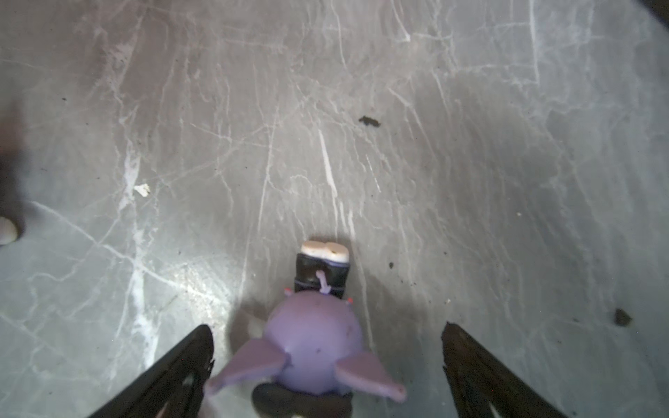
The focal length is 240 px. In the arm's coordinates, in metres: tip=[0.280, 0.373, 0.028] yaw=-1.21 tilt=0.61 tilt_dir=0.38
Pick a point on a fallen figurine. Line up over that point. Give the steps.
Fallen figurine: at (314, 347)
Where the gripper would land: (323, 336)
Error right in the image ≈ -0.002 m
Error up in the image ≈ 0.005 m, ignoring height (the point only appears below the landing spot because of the viewpoint)
Image right, in the arm's axes = (cos(yaw), sin(yaw)) = (cos(-1.21), sin(-1.21)) = (0.353, -0.936)
Image up, in the arm's axes = (-sin(yaw), cos(yaw)) = (0.936, 0.353)
Move = error right * image right + error up * image up = -0.002 * (0.353, -0.936) + 0.005 * (0.936, 0.353) = (0.004, 0.004) m
New position = tip + move = (0.280, 0.373) + (0.004, 0.004) = (0.284, 0.377) m
Length of the move = sqrt(0.004^2 + 0.004^2) = 0.006 m
Lined up to begin with (within 0.02 m)? 0.006 < 0.02, so yes
